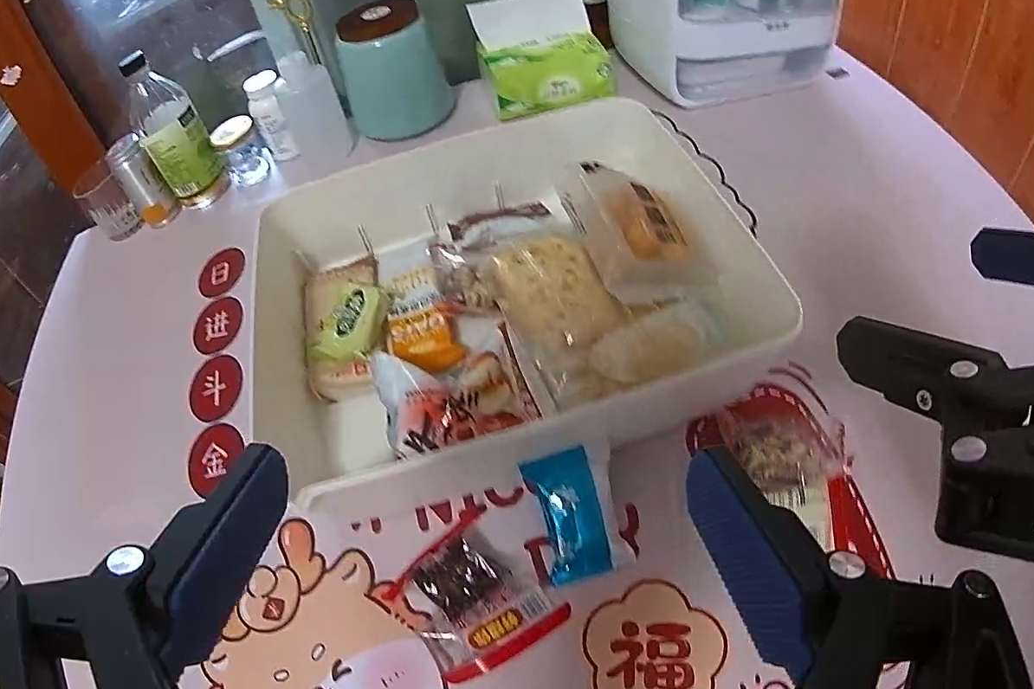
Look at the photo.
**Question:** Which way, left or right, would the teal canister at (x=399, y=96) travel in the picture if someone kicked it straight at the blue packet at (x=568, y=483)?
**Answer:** Right.

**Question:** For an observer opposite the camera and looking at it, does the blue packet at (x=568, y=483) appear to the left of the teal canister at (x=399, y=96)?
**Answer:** Yes.

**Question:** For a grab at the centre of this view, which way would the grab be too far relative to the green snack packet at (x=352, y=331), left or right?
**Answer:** Right.

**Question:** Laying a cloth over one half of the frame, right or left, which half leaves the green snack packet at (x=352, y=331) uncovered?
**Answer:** Right.

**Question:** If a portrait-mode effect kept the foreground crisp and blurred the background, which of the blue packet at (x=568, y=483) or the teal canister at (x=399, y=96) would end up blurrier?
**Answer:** The teal canister.

